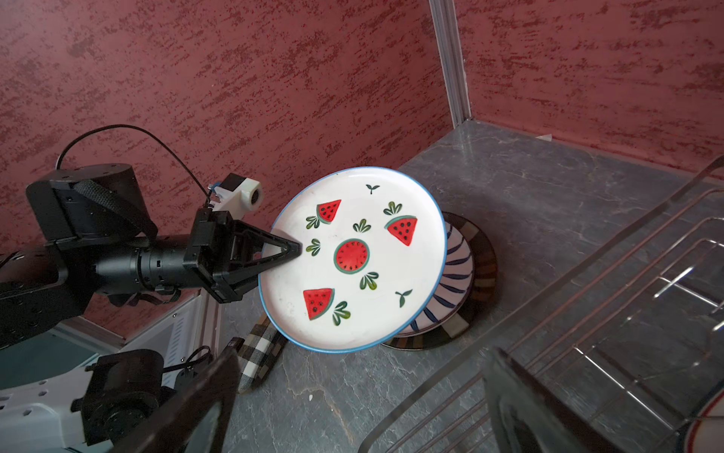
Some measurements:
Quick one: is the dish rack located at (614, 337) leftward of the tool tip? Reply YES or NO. NO
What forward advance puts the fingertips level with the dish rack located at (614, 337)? Close to 11.2 centimetres.
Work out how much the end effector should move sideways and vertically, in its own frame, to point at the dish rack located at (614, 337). It's 25.8 centimetres right and 12.3 centimetres down in the gripper's frame.
